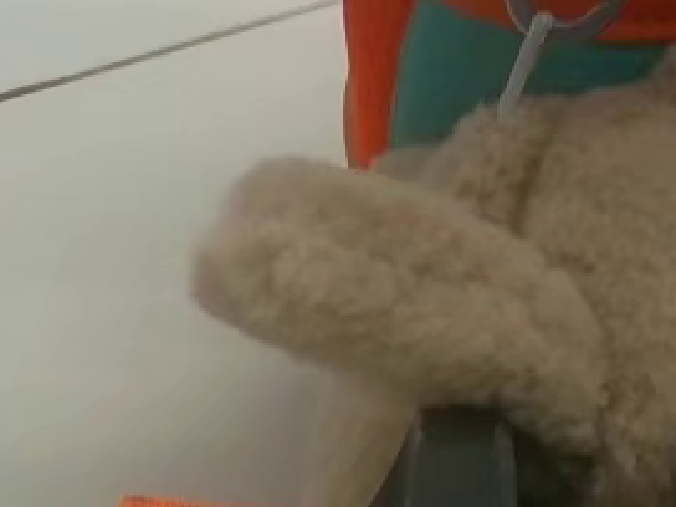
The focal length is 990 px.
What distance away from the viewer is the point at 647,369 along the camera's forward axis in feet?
0.26

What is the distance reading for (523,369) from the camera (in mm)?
78

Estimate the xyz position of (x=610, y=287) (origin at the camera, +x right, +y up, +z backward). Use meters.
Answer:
(0.024, -0.003, -0.084)

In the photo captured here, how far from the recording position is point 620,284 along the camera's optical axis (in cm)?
8.4

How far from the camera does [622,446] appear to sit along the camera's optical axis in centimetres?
7.7

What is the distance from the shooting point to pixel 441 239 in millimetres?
83

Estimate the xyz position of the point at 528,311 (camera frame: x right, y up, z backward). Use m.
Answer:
(0.016, -0.005, -0.080)

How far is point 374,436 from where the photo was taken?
0.277 ft

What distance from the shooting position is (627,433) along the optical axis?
7.7 cm

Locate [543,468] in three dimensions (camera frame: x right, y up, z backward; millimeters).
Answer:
(17, -18, -78)

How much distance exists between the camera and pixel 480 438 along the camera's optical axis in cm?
7.2

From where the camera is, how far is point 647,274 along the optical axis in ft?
0.28
